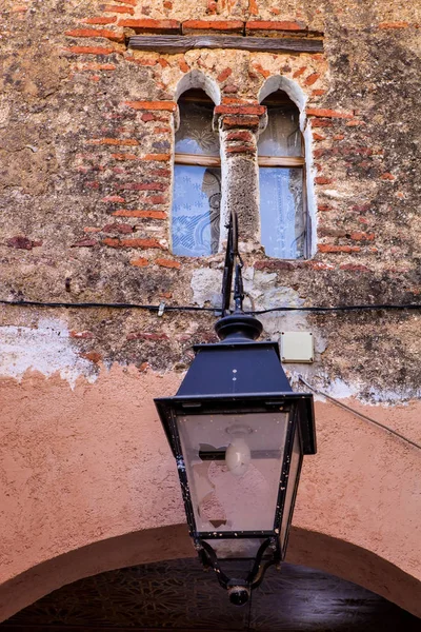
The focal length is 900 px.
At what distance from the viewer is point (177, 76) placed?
15.2 feet

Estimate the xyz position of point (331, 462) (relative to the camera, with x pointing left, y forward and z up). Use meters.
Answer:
(-0.51, 3.76, -0.62)

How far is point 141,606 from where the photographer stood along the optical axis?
18.6 feet

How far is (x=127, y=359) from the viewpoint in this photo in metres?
3.94

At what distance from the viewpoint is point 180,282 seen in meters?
4.12

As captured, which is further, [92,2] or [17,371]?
[92,2]

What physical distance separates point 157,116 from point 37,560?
7.37 ft

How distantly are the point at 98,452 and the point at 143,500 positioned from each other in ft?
0.93

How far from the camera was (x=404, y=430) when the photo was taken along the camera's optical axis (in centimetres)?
383

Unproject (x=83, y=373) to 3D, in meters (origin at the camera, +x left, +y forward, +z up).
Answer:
(0.55, 3.91, -0.25)

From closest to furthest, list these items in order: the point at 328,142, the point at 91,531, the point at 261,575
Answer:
1. the point at 261,575
2. the point at 91,531
3. the point at 328,142

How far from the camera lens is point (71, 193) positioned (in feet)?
14.2

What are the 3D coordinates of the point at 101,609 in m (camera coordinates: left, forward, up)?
(0.69, 5.65, -1.85)

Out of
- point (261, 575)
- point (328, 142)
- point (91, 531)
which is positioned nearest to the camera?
point (261, 575)

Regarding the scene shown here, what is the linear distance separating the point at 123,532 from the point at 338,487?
899 millimetres

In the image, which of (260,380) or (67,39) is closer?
(260,380)

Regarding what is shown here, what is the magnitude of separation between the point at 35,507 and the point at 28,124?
195 cm

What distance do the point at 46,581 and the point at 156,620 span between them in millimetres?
2355

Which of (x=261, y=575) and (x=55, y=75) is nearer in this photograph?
(x=261, y=575)

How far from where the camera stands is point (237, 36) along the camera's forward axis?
4.72 metres

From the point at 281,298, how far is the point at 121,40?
168 cm

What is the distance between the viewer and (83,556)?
3.67 metres

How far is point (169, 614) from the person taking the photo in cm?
582
